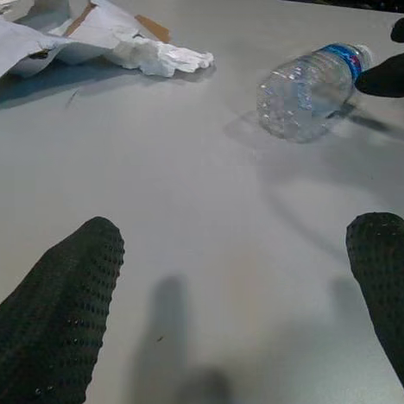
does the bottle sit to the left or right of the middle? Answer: right
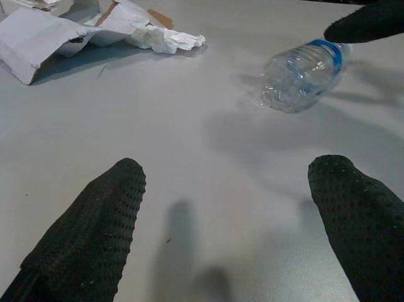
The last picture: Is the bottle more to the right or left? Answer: right
